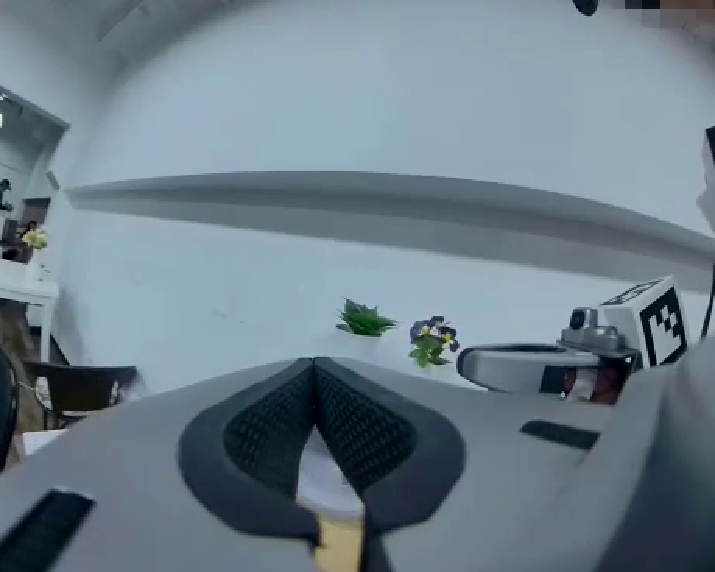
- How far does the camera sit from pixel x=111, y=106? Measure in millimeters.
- Maybe 929 mm.
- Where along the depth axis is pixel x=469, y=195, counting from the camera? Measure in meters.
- Looks like 0.62 m.
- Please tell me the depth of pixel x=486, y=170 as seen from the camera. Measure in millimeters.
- Roughly 524 mm.
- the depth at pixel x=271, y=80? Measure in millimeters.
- I'd say 650 mm.
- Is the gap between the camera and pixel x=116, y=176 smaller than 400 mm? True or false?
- False.
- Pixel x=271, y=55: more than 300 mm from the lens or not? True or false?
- True.
